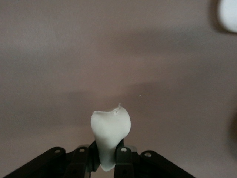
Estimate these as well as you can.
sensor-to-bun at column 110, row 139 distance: 13cm
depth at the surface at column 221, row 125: 26cm
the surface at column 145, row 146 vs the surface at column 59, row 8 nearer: the surface at column 59, row 8
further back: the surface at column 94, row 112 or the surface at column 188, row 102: the surface at column 188, row 102
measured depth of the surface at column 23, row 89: 22cm
